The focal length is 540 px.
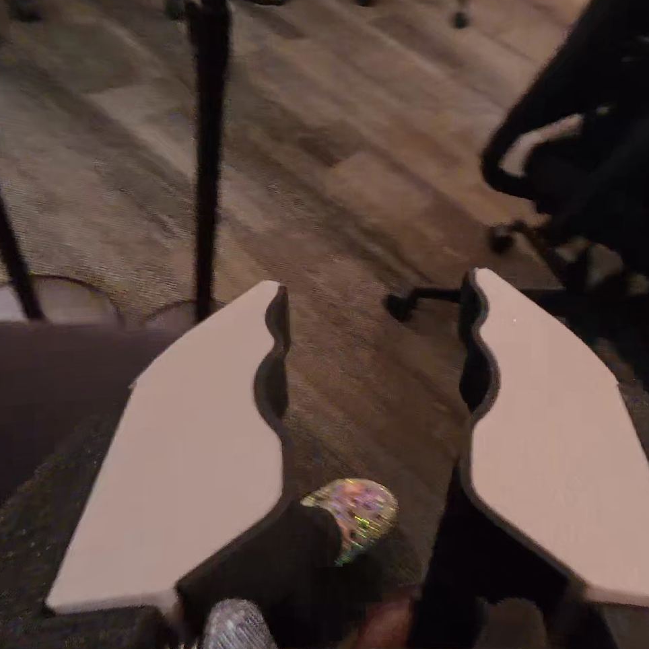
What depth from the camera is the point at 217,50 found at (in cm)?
52.4

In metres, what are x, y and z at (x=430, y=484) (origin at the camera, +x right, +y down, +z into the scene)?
(0.183, 0.263, 0.885)

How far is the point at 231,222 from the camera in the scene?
46.15 inches

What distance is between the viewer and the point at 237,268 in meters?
1.097

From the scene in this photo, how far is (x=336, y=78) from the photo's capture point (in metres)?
1.635

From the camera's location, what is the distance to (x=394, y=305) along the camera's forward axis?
42.27 inches

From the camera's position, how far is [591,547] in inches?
2.50

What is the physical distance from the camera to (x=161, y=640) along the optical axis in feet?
0.214

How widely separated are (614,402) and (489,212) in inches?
54.82

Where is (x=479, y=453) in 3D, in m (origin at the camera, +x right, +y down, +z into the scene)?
(0.023, 0.019, 0.077)

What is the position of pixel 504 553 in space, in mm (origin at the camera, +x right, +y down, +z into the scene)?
(23, 29, 66)

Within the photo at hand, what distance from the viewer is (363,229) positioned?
1240 mm

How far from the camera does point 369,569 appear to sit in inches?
31.08
